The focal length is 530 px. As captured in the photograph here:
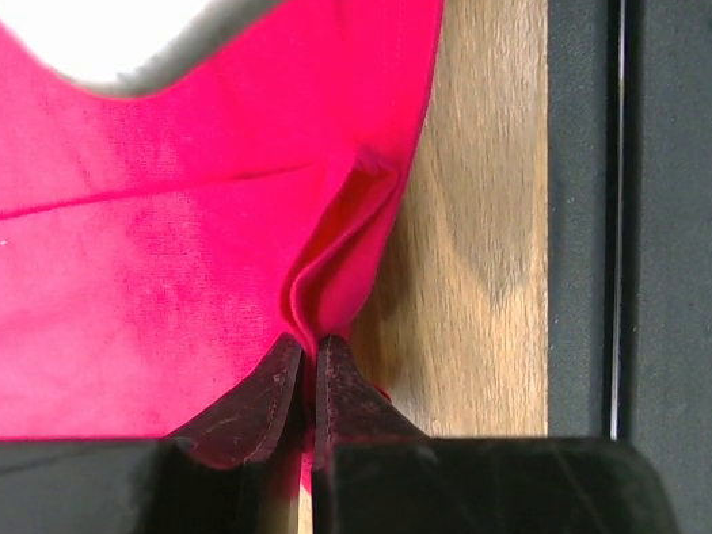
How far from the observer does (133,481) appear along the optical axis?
0.03 m

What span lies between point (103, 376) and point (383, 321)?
4.17 inches

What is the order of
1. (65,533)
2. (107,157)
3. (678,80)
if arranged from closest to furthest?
(65,533)
(678,80)
(107,157)

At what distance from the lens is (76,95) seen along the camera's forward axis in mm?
178

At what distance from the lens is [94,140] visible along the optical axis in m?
0.18

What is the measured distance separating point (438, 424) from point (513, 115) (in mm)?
97

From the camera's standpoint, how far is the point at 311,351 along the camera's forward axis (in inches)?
5.18

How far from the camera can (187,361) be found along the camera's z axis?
183 mm

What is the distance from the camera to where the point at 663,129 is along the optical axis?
149 mm

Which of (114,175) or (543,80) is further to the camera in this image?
(114,175)

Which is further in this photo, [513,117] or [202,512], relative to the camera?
[513,117]

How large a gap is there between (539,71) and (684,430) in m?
0.11

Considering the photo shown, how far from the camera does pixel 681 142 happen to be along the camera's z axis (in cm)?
14.8

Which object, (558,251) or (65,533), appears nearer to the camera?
(65,533)

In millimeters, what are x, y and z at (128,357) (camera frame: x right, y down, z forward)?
(-82, 33, 187)

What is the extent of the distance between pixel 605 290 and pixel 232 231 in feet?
0.38

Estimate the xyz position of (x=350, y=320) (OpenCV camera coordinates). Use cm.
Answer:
(-0.2, 1.6, 15.9)

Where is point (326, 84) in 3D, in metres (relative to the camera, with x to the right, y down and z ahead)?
(-0.009, -0.055, 0.163)

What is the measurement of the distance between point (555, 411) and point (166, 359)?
0.430 feet

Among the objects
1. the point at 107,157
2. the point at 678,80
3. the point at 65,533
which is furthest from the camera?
the point at 107,157

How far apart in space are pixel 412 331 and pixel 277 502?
9.8 centimetres

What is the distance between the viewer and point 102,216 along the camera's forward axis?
18.3cm

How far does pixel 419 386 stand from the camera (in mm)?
170
